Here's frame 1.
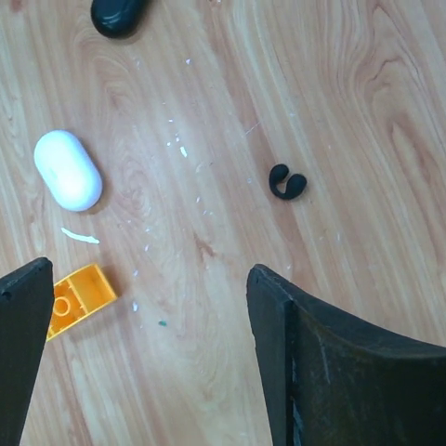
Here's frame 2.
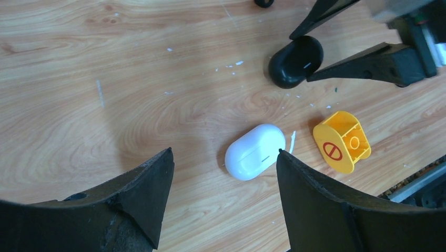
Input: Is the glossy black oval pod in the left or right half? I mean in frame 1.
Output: left
